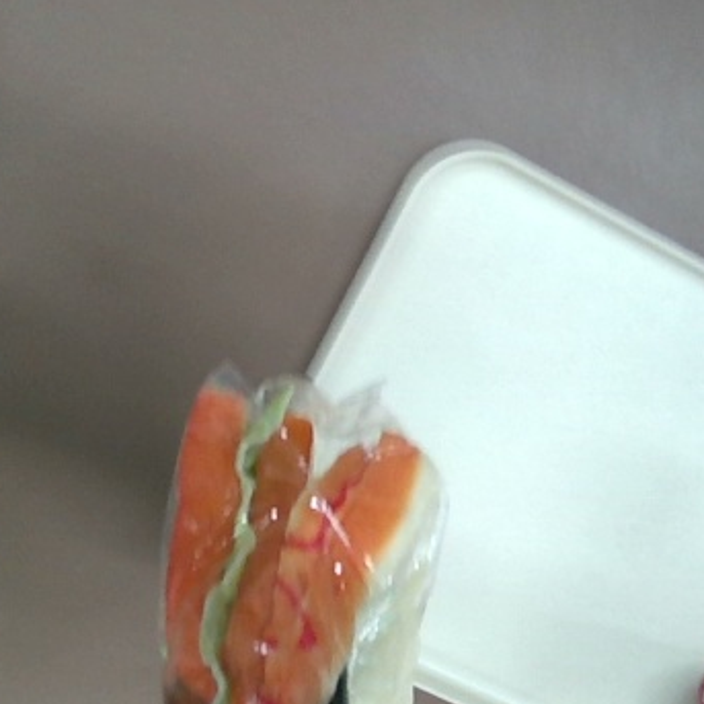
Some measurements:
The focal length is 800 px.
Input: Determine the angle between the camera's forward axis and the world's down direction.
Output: 14°
